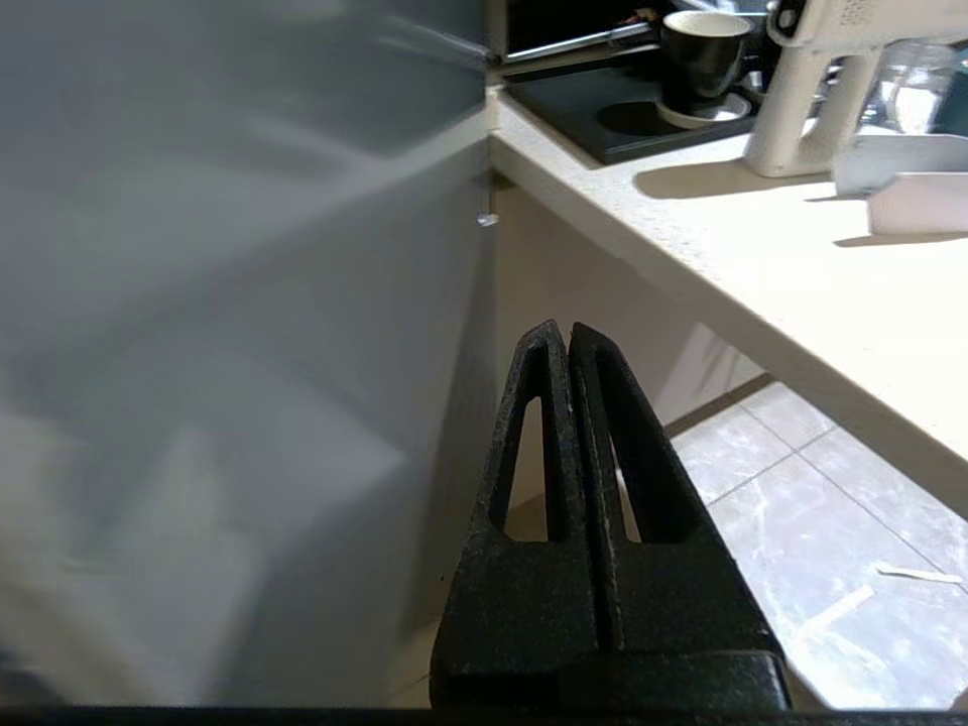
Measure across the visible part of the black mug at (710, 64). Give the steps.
Actual size ≈ 8.0 cm
Edge pixels: (667, 64), (742, 64)
Apparent size = 742 − 667 = 75 px
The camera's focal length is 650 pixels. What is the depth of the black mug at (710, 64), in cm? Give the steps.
Distance from the camera = focal length × actual size / apparent size = 650 × 8.0 / 75 = 69.3 cm
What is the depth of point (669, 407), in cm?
139.8
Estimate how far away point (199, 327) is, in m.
0.596
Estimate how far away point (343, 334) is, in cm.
69.3
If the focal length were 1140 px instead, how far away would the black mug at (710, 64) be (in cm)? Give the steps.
Distance from the camera = focal length × actual size / apparent size = 1140 × 8.0 / 75 = 121.6 cm
